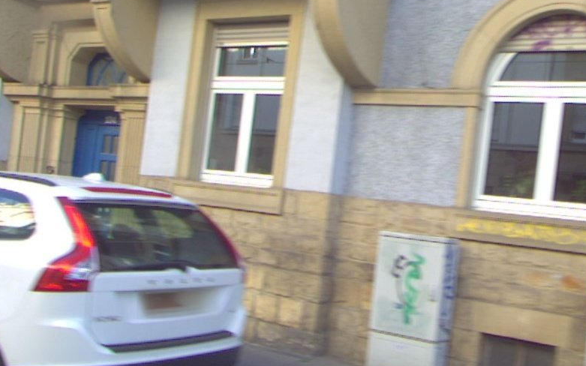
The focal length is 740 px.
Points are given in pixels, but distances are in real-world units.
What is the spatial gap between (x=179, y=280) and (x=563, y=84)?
4.30 m

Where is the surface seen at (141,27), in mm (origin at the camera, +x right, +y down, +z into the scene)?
(-1880, -1879, 9887)

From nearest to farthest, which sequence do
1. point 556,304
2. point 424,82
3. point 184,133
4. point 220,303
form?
point 220,303 < point 556,304 < point 424,82 < point 184,133

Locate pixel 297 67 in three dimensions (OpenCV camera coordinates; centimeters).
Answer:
(8, -124, 857)

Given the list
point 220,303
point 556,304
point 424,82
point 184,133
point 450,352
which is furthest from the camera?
point 184,133

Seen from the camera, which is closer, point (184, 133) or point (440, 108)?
point (440, 108)

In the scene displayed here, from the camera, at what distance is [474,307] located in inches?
279

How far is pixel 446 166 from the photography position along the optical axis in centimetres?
754

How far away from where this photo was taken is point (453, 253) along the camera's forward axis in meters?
7.10

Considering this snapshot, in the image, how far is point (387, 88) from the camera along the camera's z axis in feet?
26.6

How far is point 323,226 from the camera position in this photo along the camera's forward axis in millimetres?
8080

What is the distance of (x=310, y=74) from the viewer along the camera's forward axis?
27.7ft

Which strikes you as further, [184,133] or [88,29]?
[88,29]

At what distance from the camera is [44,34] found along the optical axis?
1195 centimetres

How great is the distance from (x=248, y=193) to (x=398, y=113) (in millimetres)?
2003

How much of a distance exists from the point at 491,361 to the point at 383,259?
4.81ft

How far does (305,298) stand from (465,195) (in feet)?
6.77

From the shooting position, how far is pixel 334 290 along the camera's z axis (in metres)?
8.13

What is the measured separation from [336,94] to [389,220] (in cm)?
145

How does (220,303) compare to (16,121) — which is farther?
(16,121)

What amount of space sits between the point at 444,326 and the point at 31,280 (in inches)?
156

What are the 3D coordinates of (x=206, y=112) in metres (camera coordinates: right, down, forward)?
(-1.05, -0.84, 9.62)

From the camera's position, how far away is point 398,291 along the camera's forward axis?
23.7 ft
